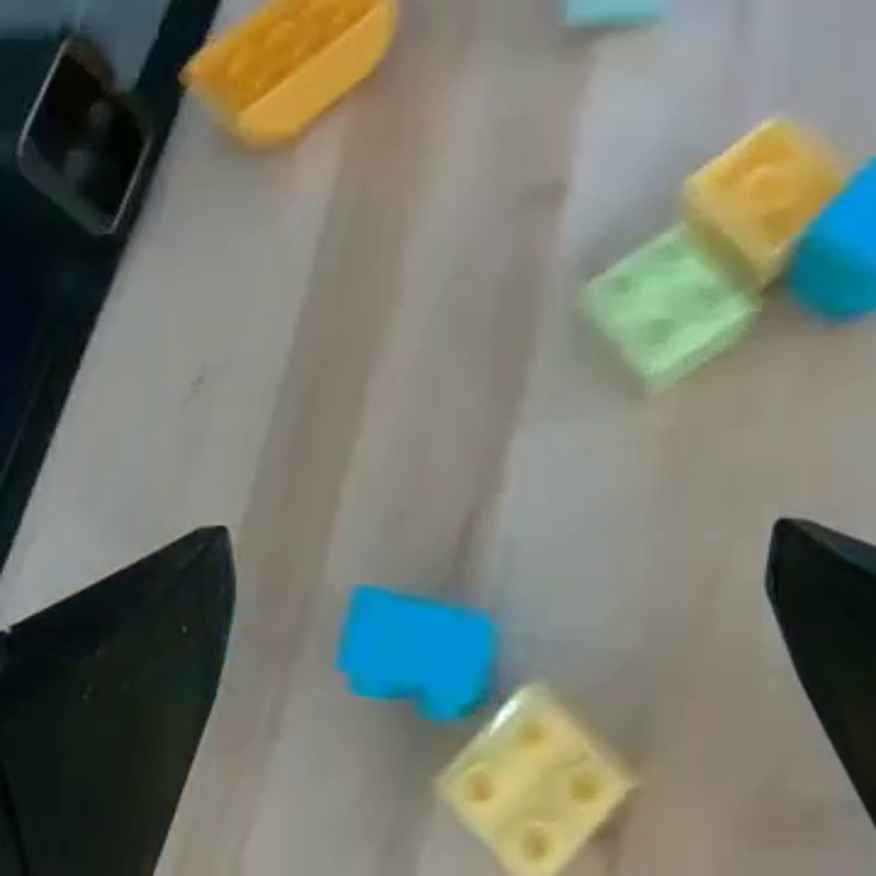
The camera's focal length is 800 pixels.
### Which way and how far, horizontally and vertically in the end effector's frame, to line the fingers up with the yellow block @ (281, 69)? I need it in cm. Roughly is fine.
6 centimetres left and 8 centimetres up

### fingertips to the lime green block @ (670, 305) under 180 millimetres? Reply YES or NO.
YES

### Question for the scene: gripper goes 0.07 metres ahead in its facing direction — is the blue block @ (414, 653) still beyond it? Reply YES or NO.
NO

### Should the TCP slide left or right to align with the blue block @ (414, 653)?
Left

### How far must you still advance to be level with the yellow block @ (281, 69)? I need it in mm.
About 175 millimetres

